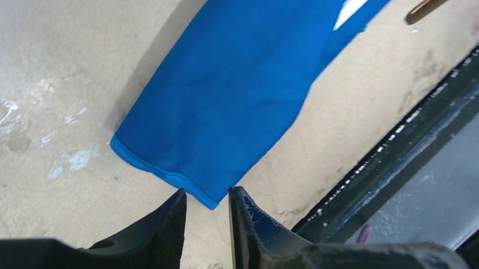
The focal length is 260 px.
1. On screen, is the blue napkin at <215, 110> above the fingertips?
yes
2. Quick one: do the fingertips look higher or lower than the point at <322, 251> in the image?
higher
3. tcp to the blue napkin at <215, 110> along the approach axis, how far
6.4cm
